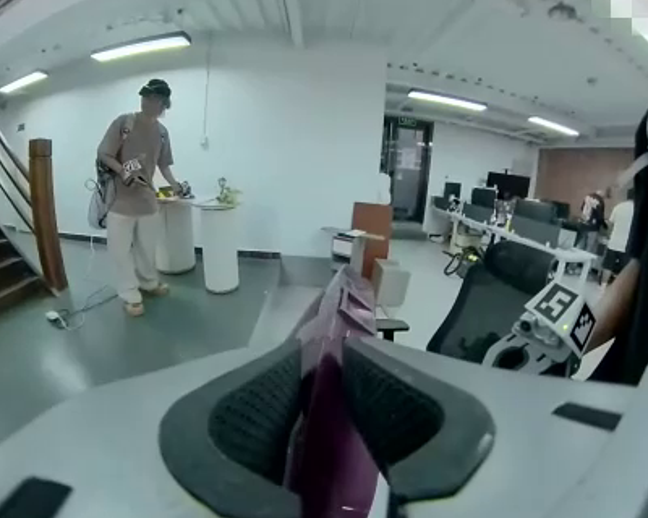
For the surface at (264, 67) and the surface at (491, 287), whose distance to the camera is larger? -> surface at (264, 67)
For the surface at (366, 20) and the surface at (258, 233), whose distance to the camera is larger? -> surface at (258, 233)
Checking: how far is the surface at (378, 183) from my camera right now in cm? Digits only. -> 261
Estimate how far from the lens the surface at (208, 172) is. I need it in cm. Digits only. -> 243
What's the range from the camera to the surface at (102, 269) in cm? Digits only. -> 204
